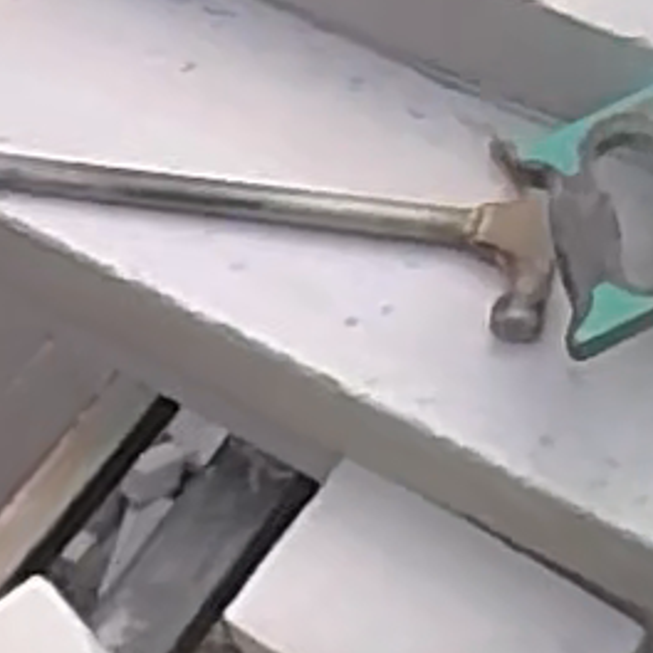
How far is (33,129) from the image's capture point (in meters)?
0.984

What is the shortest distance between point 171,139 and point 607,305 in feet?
1.056

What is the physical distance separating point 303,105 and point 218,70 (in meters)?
0.065

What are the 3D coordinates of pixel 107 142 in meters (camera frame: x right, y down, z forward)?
(-0.130, -0.110, 0.975)

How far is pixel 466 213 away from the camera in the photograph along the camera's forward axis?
35.34 inches

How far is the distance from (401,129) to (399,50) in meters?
0.060

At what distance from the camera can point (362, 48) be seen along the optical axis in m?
0.990

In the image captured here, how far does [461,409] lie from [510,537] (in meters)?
0.089

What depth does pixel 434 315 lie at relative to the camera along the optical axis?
2.918ft

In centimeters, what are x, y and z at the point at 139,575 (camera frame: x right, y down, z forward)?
(-12.2, 16.3, 108.8)

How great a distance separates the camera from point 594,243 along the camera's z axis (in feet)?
2.526

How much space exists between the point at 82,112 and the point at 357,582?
1.069ft

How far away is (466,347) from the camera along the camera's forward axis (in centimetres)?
88.0

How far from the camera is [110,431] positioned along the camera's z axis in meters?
1.118

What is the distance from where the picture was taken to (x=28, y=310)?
7.545 ft

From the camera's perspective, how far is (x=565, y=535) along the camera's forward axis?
2.829 ft

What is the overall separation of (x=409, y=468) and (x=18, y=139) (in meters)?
0.305

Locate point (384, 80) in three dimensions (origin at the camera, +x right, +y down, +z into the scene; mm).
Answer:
(35, -149, 975)
